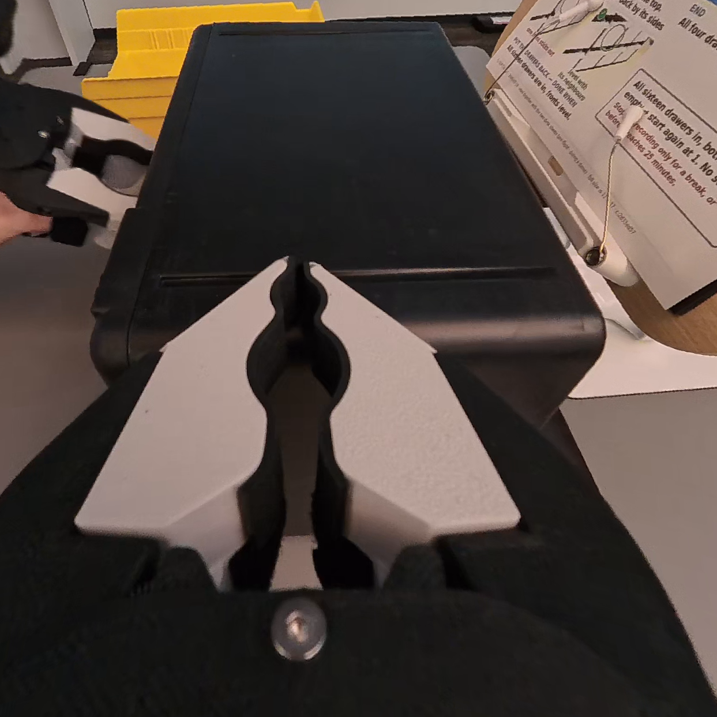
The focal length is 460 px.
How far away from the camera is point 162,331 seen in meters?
0.134

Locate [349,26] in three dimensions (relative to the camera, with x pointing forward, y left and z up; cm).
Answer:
(27.4, 0.7, 21.3)

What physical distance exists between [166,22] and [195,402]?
28.60 inches

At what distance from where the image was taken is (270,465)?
2.96 inches

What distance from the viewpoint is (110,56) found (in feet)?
7.277

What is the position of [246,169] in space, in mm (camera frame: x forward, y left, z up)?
(183, 48, 80)

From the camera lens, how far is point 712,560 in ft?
1.097

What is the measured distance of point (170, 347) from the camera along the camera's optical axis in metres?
0.094

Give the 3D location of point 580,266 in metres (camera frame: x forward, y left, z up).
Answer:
(0.465, -0.208, 0.093)

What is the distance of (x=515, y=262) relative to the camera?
0.164 metres

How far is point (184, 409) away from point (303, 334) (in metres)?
0.064

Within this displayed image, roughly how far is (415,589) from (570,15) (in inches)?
15.65

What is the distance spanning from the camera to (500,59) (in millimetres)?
385

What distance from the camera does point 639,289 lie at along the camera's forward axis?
276mm

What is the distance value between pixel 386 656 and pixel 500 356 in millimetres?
113

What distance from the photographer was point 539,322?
0.500 ft
